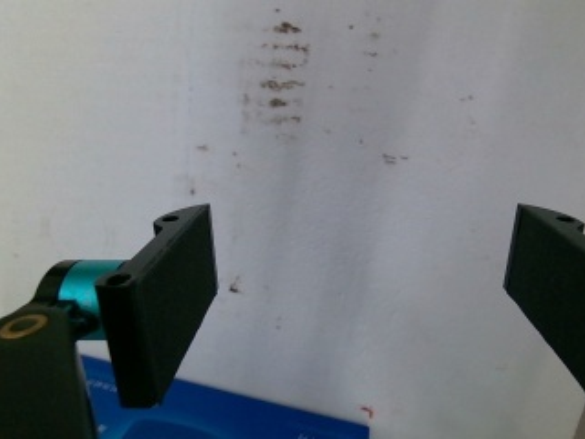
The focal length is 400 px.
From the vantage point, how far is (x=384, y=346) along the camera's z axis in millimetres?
280

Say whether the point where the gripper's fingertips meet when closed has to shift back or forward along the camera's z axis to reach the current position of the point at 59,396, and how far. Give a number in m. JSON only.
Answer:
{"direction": "back", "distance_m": 0.058}

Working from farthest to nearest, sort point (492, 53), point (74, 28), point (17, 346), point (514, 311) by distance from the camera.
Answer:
1. point (74, 28)
2. point (514, 311)
3. point (492, 53)
4. point (17, 346)

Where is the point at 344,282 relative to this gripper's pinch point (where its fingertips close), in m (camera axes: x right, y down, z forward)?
(0.017, 0.037, 0.163)

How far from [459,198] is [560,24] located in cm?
11.3

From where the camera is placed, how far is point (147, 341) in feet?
0.24

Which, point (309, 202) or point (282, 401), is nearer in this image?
point (309, 202)

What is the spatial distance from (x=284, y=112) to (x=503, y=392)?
0.809ft

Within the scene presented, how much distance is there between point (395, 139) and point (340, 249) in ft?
0.27

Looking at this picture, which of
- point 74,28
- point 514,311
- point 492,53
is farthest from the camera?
point 74,28

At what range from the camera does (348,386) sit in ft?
0.96

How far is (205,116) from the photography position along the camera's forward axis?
271 mm

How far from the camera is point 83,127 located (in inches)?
11.55

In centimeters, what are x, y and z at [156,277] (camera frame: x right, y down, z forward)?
(-2.6, 1.1, 7.8)

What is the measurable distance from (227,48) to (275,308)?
0.18m

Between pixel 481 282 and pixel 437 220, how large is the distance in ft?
0.17

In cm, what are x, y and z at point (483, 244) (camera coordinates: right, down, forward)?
(12.5, 1.6, 24.8)

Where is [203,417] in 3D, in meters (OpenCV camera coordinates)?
(-0.062, 0.141, 0.288)

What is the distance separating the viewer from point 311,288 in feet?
0.93

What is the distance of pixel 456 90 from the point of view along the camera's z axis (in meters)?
0.23

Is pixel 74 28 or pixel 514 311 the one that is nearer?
pixel 514 311

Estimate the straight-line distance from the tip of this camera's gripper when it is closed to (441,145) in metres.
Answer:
0.16

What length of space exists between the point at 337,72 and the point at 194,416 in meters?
0.26

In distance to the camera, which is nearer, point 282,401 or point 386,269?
point 386,269

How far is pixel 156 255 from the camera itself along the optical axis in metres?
0.08

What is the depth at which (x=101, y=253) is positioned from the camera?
1.030ft

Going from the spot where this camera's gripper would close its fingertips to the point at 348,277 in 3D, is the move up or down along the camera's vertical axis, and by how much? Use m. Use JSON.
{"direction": "down", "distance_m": 0.033}
